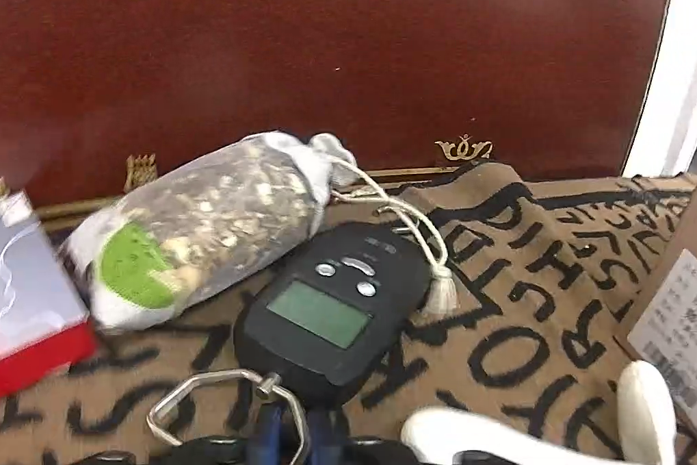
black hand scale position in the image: (327, 308)
